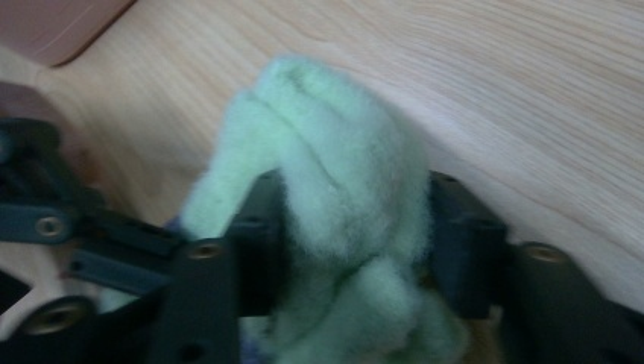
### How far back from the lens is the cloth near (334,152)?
8.0 centimetres

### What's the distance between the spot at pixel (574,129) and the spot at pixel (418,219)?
6.5 centimetres

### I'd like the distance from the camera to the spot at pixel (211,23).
18.2 centimetres

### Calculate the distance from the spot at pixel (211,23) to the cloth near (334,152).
14.4 centimetres

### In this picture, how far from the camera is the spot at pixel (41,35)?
19.6 centimetres

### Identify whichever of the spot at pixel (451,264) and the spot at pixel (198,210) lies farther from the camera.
the spot at pixel (198,210)

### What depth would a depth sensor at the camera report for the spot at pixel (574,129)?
10.5 centimetres

